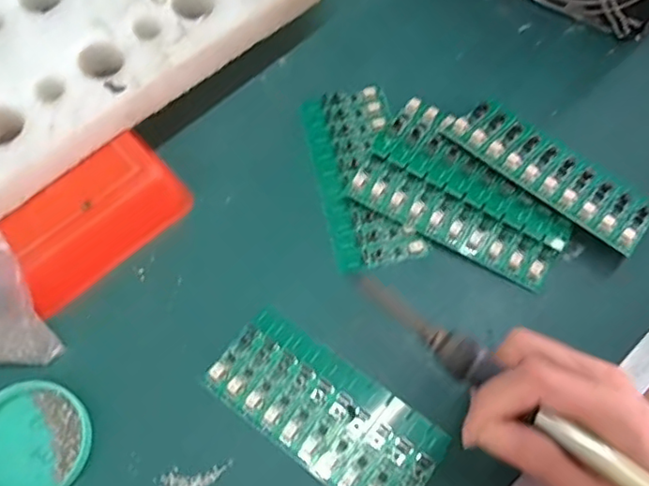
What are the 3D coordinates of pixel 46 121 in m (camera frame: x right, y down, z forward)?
(-0.164, -0.072, 0.343)

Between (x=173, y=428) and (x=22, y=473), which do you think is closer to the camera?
(x=22, y=473)

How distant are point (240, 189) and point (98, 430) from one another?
0.591 ft

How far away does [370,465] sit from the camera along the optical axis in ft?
1.050

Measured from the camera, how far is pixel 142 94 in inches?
14.05

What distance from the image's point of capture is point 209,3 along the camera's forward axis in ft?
1.259

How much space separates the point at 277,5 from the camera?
396mm

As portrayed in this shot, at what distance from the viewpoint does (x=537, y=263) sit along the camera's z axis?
1.180 feet

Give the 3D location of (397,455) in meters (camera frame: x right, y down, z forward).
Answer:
(0.041, 0.121, 0.320)

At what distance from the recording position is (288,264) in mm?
394

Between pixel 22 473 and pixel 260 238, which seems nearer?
pixel 22 473

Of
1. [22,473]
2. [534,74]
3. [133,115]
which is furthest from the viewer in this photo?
[534,74]

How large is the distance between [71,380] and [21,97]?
0.174m

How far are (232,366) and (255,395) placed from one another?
24 mm

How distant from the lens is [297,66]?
0.446 metres

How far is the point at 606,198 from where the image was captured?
14.67 inches

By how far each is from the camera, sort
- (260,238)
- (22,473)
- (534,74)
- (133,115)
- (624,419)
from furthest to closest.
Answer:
(534,74) → (260,238) → (133,115) → (22,473) → (624,419)

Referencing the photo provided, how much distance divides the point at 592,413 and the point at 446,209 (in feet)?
0.542

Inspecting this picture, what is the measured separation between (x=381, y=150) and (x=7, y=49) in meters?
0.241

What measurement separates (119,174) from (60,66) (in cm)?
7.4

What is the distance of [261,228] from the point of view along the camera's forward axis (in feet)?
1.295

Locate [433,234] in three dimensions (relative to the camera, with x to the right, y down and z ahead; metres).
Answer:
(0.071, -0.005, 0.372)

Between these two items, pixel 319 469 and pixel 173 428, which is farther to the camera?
pixel 173 428
